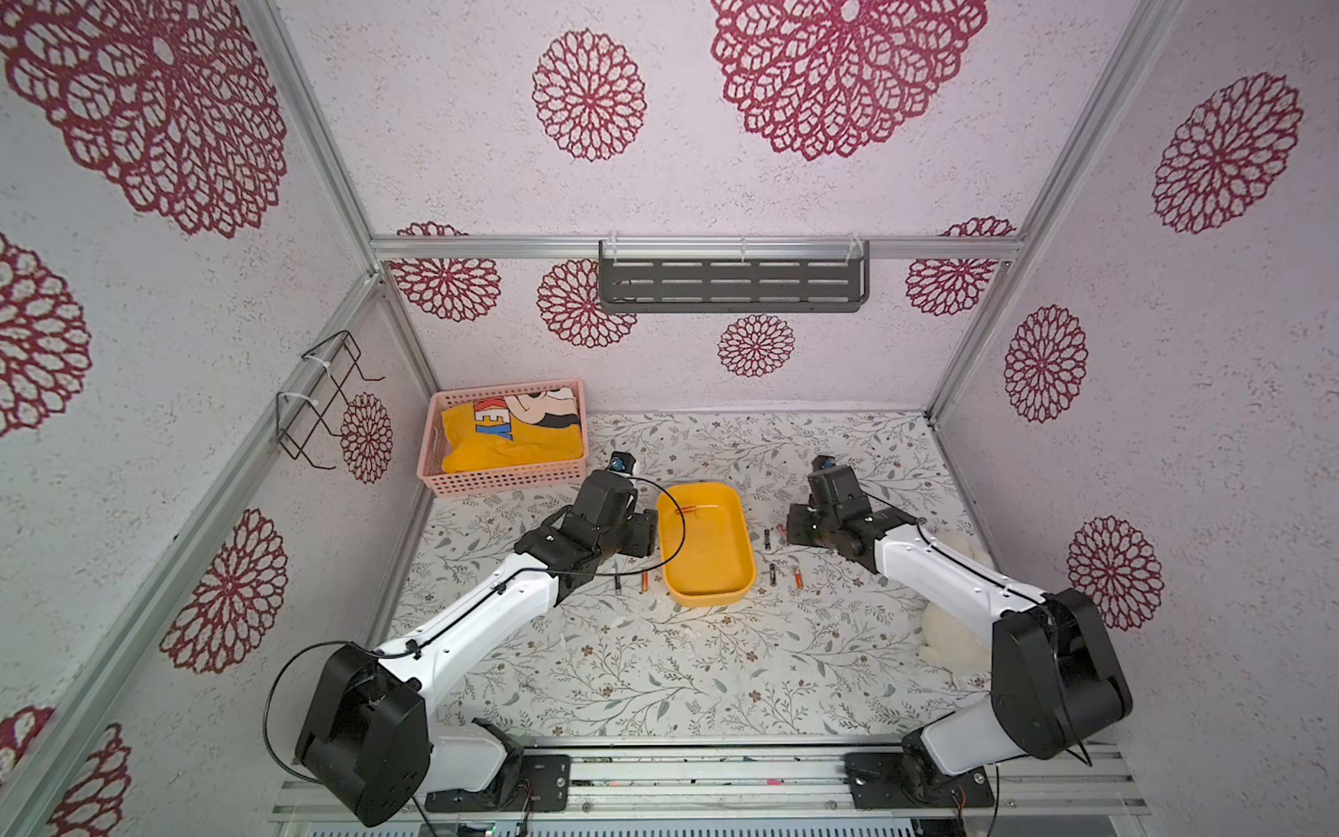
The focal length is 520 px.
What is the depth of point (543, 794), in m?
0.744
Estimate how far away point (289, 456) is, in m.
0.717
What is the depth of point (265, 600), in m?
0.730
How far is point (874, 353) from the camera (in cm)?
116.9
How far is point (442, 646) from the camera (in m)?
0.461
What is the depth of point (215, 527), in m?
0.603
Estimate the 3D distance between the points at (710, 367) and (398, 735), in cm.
95.6
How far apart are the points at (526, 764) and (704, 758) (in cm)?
26.6
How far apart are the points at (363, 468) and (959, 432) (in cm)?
129.1
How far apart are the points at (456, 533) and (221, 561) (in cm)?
40.9
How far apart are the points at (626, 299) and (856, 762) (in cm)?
90.4
